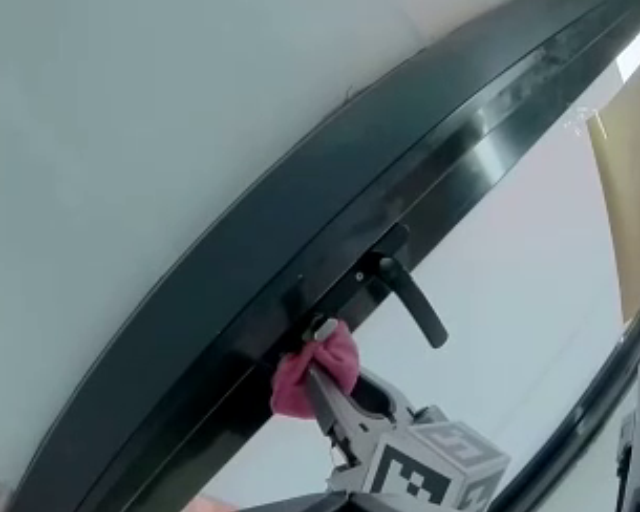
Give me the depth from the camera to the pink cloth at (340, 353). 29.0 centimetres
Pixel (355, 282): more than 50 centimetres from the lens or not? no
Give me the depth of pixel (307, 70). 32.4 centimetres
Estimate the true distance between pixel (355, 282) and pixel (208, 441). 24.1 centimetres
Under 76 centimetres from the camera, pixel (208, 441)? yes
